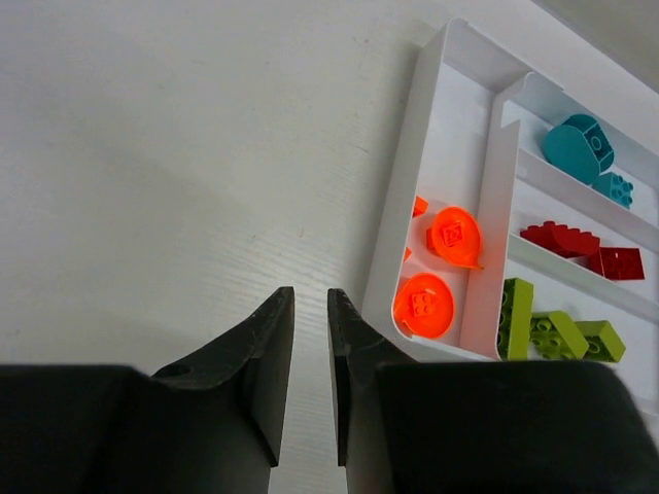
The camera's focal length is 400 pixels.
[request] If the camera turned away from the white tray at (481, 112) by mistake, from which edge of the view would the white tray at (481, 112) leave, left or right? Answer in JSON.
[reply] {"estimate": "right"}
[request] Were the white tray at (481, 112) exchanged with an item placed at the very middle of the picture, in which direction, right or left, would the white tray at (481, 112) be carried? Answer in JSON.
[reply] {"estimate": "left"}
